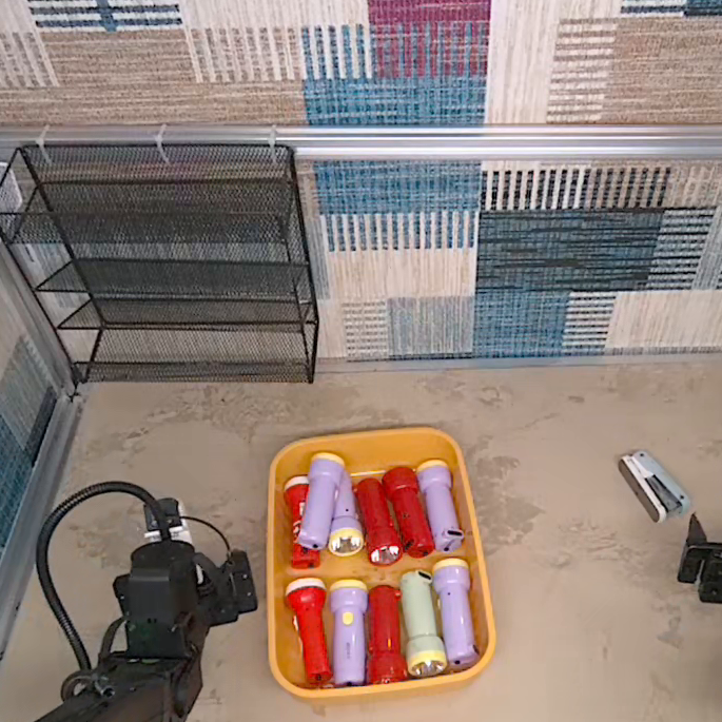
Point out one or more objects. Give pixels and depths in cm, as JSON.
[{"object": "black mesh shelf rack", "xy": [158, 264], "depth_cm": 111.3}]
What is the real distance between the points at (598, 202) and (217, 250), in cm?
52.2
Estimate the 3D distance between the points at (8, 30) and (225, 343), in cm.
48.3
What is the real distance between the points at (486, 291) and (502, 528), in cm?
35.9
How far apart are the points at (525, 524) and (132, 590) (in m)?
0.523
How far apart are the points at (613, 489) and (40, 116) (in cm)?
85.0
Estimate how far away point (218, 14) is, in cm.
85.2
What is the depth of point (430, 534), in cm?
99.9
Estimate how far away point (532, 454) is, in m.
1.125
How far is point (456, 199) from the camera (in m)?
1.053
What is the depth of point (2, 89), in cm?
91.2
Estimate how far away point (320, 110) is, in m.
0.943
